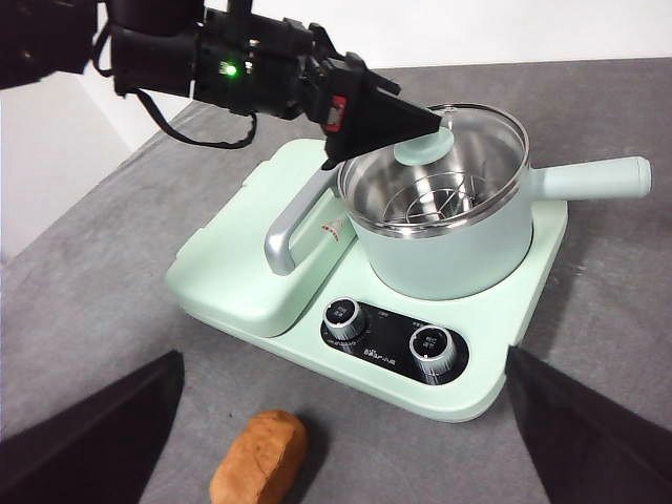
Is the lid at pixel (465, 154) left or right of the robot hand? right
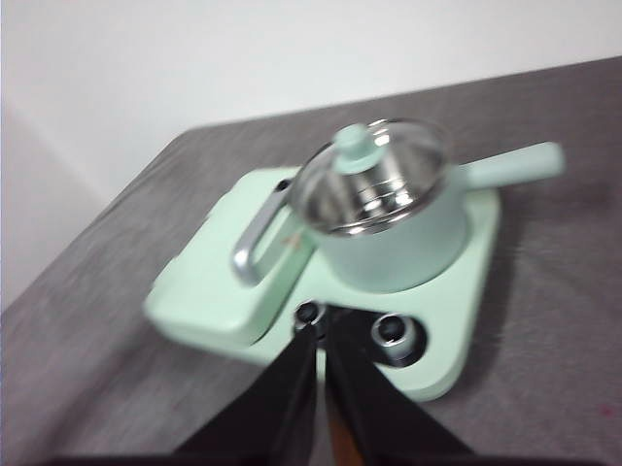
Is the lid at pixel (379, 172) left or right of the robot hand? right
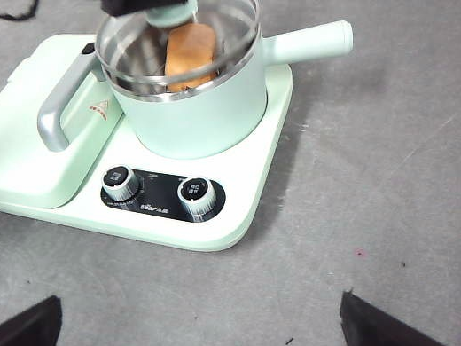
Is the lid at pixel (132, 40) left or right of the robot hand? left
